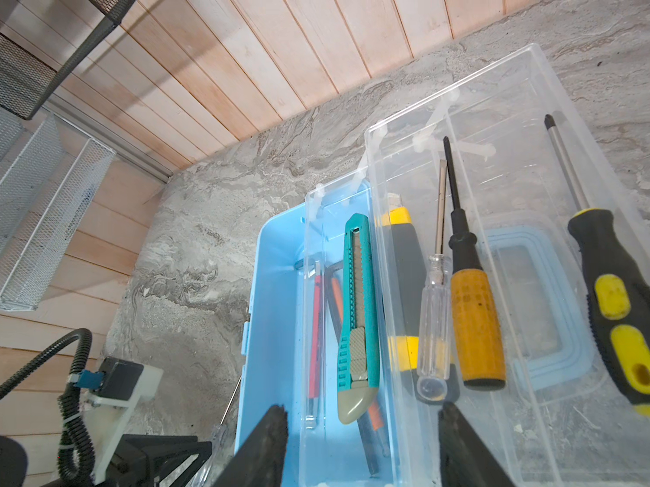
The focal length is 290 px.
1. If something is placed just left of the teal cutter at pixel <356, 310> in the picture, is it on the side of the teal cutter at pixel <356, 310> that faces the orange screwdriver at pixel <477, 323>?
no
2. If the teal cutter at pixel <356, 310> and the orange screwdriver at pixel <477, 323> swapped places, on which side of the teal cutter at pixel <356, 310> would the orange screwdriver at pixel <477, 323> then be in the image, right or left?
left
